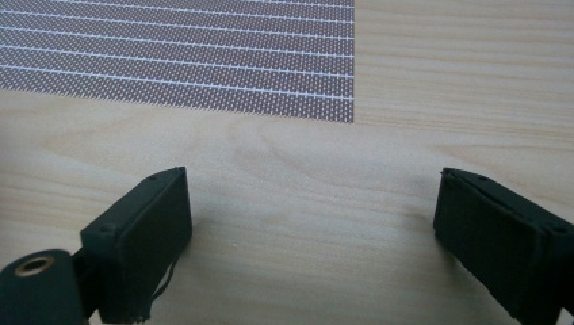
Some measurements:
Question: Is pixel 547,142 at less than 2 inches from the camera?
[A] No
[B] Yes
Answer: A

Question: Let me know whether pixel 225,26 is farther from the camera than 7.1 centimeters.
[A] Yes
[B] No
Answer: A

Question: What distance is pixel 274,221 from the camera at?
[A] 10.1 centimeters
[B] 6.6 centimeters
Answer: A

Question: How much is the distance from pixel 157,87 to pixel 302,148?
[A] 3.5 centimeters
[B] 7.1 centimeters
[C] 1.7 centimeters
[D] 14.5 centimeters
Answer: B

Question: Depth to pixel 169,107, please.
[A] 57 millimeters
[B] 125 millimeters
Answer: B

